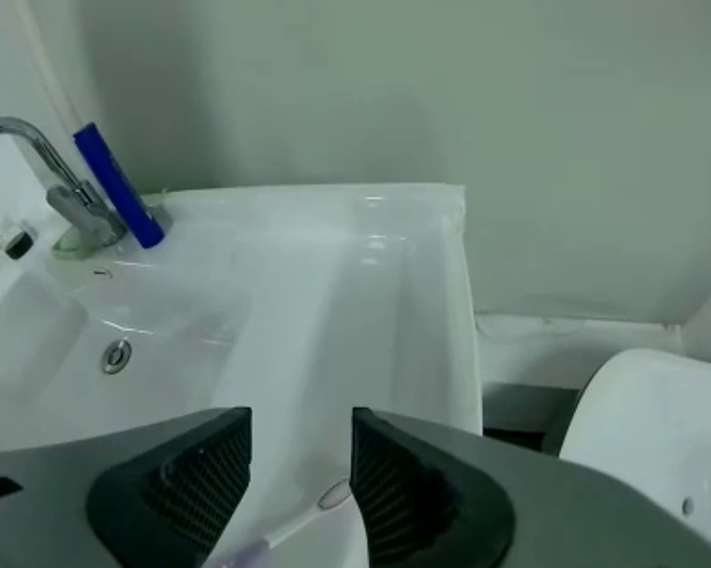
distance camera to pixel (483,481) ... 0.056m.
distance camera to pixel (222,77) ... 0.320m.
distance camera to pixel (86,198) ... 0.274m.
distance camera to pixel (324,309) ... 0.282m.
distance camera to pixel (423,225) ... 0.303m.
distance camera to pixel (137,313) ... 0.368m.
